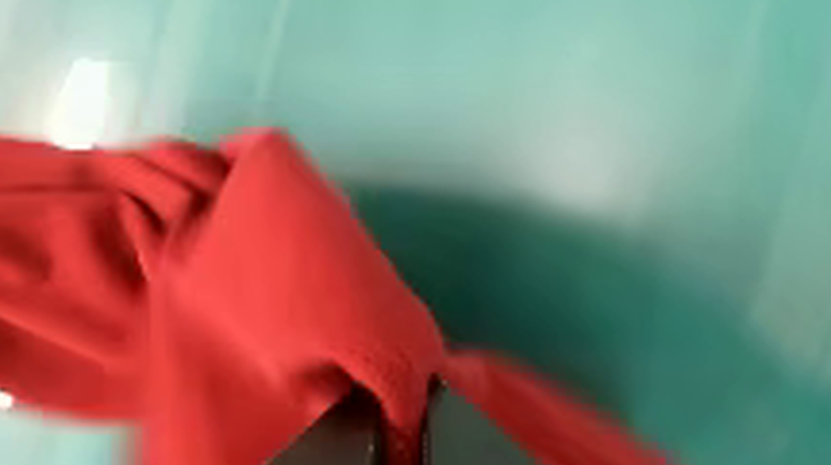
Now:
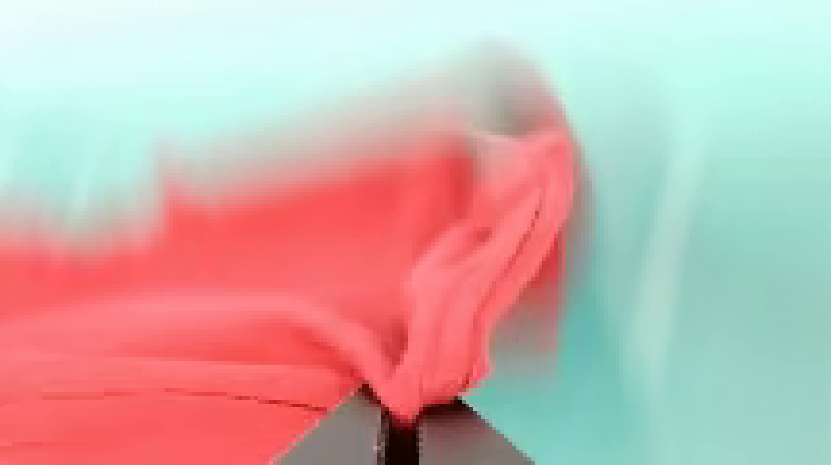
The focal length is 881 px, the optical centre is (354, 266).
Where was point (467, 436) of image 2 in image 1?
on the gripper
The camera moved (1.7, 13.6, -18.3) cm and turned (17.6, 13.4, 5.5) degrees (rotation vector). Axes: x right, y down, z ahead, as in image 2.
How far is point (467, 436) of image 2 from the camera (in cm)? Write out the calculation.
Match in image 1: it moves with the camera, so can't triangulate
Depth ~ 13.6 cm
